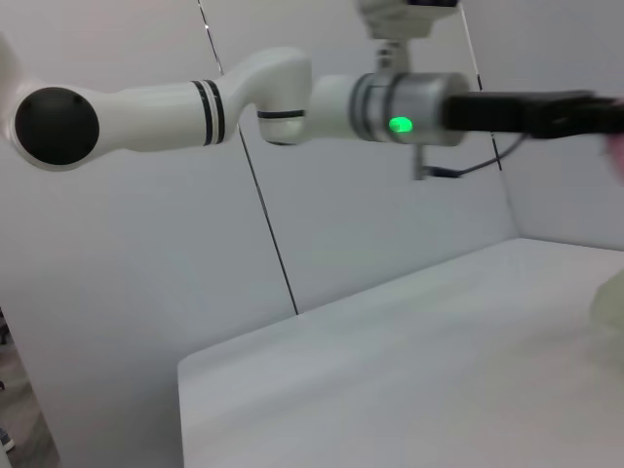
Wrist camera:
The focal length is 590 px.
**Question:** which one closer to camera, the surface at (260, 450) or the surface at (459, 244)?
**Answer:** the surface at (260, 450)

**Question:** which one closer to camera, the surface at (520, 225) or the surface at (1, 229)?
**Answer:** the surface at (1, 229)

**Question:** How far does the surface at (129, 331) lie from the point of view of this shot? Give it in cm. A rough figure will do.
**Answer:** about 90 centimetres

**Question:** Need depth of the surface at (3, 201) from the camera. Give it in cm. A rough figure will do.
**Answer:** about 84 centimetres

